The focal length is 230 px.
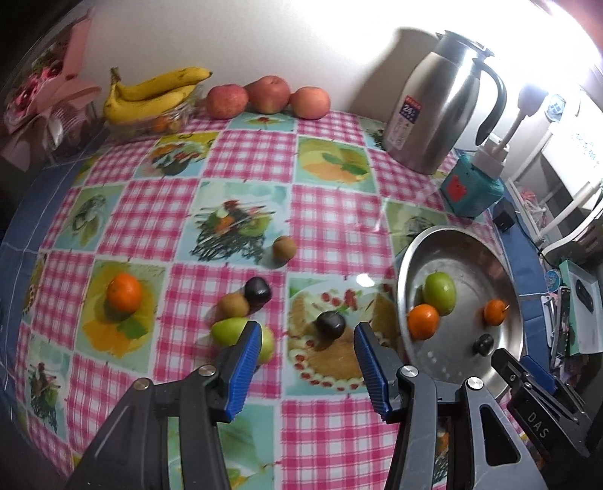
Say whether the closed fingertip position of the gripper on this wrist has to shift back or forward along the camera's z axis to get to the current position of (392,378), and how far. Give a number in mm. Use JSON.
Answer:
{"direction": "back", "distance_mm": 59}

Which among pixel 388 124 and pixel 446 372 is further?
pixel 388 124

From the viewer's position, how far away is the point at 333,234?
25.6 cm

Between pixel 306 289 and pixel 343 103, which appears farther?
pixel 343 103

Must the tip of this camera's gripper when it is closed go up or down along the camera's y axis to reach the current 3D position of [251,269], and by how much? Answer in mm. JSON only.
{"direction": "up", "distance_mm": 31}

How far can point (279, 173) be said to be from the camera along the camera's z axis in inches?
11.23

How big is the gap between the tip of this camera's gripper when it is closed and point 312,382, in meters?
0.087

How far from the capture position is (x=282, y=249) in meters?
0.217

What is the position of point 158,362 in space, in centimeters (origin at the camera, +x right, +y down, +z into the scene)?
(-13.5, 8.9, 16.8)

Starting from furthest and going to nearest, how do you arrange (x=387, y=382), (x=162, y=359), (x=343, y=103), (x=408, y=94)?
1. (x=343, y=103)
2. (x=408, y=94)
3. (x=162, y=359)
4. (x=387, y=382)

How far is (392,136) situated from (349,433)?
0.417m

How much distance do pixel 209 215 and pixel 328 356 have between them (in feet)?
0.645

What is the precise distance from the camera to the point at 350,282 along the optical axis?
0.233m

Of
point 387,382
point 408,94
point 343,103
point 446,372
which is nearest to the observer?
point 387,382

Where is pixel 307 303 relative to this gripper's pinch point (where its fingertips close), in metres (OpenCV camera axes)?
(0.002, 0.002, 0.087)

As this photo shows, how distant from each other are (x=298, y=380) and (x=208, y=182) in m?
0.249

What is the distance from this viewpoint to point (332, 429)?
166 millimetres

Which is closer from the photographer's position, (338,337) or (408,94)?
(338,337)

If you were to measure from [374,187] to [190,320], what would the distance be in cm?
28.2

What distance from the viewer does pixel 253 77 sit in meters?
0.330

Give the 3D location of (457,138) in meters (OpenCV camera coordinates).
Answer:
(0.254, -0.212, 0.282)

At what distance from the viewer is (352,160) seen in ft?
1.051

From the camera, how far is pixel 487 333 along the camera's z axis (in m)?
0.230

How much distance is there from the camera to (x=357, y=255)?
249 millimetres

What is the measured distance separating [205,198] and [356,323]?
8.72 inches

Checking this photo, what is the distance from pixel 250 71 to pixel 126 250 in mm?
382

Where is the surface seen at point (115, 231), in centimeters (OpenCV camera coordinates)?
(-23.8, -4.3, 21.5)
